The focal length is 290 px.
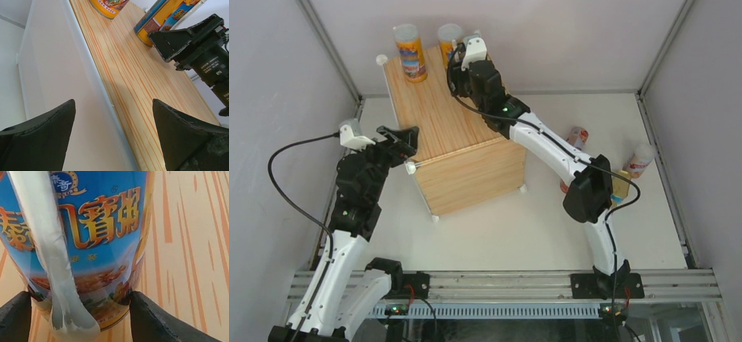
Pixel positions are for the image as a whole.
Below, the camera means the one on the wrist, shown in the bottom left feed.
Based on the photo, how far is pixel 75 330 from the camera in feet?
0.38

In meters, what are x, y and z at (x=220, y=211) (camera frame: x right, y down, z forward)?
(0.073, -0.031, 0.207)

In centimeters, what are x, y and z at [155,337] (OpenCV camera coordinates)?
(1.4, 2.8, 10.0)

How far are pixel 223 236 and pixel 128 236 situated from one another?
11.4 cm

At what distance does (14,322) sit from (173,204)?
148 millimetres

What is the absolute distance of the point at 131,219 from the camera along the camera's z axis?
0.307 feet

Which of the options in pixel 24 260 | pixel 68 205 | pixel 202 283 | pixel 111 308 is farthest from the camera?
pixel 202 283

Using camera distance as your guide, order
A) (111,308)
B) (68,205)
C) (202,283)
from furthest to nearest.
(202,283), (111,308), (68,205)

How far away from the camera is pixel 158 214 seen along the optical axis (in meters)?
0.21

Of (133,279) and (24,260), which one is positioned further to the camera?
(133,279)

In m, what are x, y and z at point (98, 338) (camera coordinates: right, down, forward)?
(-0.009, 0.045, 0.153)

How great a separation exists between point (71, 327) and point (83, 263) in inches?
1.31

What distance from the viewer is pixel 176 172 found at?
0.762 ft

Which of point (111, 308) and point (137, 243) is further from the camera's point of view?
point (111, 308)

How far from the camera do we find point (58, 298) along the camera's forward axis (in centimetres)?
10.1

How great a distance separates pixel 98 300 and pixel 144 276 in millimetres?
63

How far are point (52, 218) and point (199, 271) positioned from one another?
124 millimetres

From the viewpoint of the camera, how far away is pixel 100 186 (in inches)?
3.03

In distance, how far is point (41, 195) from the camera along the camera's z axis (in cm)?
6.8

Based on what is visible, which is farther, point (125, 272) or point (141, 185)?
point (125, 272)

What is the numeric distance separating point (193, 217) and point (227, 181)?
0.05 meters

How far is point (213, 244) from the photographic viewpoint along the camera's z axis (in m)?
0.19

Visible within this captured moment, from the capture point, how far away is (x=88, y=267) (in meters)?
0.10
